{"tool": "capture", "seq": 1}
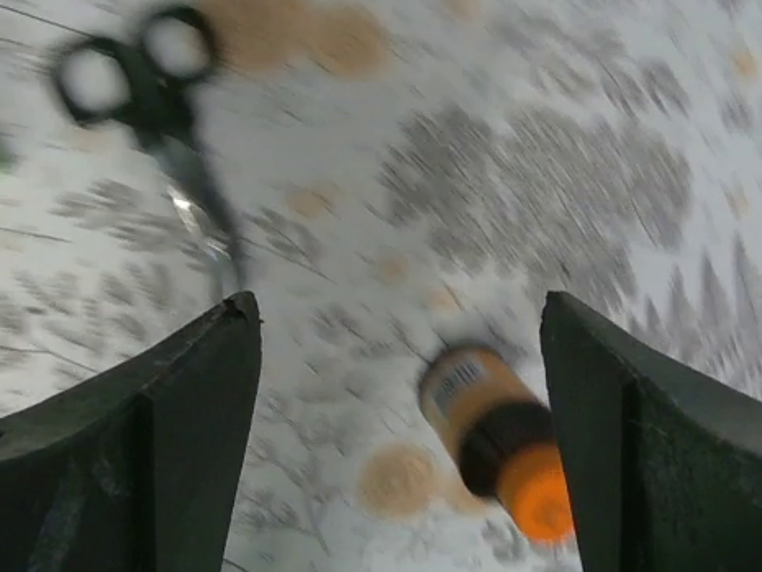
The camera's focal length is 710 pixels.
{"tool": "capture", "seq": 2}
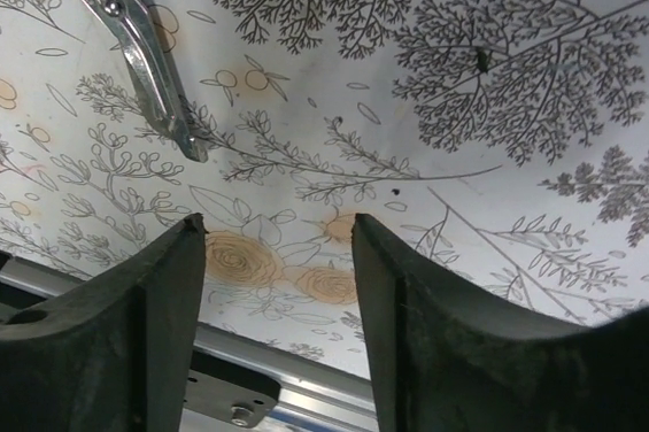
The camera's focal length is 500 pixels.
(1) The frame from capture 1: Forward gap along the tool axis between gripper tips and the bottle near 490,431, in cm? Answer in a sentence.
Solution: The approach depth from the fingertips to the bottle near 490,431 is about 2.6 centimetres.
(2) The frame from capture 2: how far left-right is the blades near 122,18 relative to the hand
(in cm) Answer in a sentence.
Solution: Seen from the wrist camera, the blades near 122,18 are offset from the fingertips by 4.2 centimetres left.
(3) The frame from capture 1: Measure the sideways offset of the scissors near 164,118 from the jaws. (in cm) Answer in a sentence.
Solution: The left/right gap between the gripper fingers and the scissors near 164,118 measures 9.2 centimetres left.
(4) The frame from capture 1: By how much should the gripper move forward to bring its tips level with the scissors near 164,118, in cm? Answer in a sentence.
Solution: The axial distance from the jaws to the scissors near 164,118 is 12.3 centimetres.
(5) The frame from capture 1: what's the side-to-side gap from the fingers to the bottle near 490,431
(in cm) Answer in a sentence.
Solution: Centering the tool tip on the bottle near 490,431 calls for a sideways translation of 3.3 centimetres right.
